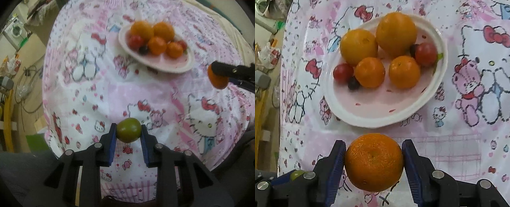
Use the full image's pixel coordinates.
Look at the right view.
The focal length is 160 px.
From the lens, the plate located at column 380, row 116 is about 20.7 centimetres away.
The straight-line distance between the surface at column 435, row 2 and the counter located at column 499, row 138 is 23.5 centimetres.
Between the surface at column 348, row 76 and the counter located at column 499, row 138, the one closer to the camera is the counter located at column 499, row 138.
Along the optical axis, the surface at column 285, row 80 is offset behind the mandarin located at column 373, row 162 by 29.0 centimetres.
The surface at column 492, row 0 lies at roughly 18.1 centimetres from the camera.
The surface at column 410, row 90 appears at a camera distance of 21.4 centimetres.
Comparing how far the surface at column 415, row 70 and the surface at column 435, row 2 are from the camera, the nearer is the surface at column 415, row 70.
